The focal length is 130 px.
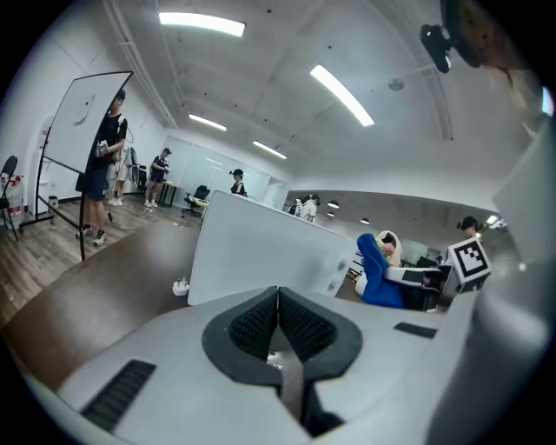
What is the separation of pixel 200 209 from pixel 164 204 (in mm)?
1331

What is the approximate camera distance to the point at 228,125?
4.08m

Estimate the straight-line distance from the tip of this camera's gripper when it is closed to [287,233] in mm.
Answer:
165

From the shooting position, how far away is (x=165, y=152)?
2.78m

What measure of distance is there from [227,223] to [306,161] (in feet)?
18.75

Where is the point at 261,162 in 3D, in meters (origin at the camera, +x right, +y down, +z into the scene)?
(-0.586, -2.375, 4.952)

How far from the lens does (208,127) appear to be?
3928 millimetres

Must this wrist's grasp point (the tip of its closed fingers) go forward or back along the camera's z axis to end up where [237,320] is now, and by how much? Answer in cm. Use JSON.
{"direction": "back", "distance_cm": 4.9}

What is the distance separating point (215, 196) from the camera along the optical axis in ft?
0.66

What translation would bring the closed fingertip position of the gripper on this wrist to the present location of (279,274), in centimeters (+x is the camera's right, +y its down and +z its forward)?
(-0.2, 6.8, 17.8)

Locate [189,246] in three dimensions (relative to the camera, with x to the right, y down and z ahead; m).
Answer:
(-0.369, 0.107, 0.494)

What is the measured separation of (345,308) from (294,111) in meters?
4.22

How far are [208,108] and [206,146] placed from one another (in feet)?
4.58

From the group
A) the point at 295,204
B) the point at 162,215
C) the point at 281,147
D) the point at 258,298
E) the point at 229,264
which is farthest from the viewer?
the point at 281,147

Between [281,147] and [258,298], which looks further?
[281,147]

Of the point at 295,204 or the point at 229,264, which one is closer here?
the point at 229,264

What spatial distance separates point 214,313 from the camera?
0.06 m

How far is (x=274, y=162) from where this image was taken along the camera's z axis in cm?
513.6

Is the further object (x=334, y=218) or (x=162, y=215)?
(x=334, y=218)

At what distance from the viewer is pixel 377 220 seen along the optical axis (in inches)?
147.81

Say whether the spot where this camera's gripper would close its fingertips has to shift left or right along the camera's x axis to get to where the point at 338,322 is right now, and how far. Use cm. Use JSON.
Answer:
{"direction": "right", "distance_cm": 2.3}

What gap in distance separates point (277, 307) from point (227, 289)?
188mm

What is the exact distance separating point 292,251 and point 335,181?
4044 millimetres

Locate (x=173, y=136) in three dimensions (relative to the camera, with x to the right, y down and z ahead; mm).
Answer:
(-3762, -3088, 3536)

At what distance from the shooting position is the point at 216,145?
13.804ft

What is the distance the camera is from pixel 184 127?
3614 millimetres

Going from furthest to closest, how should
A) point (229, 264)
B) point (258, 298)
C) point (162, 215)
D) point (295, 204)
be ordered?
point (162, 215) → point (295, 204) → point (229, 264) → point (258, 298)
